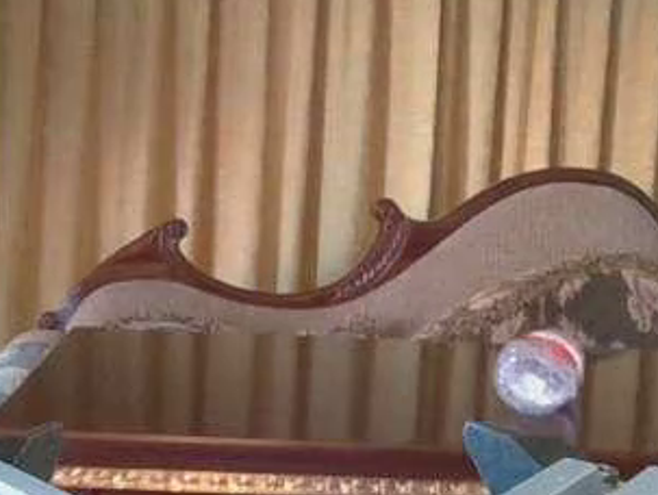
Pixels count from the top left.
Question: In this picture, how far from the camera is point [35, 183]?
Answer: about 2.67 m

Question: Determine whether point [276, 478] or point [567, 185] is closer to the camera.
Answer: point [276, 478]

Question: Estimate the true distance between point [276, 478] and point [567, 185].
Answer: about 1.78 m

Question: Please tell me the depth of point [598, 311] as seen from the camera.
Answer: about 2.11 m

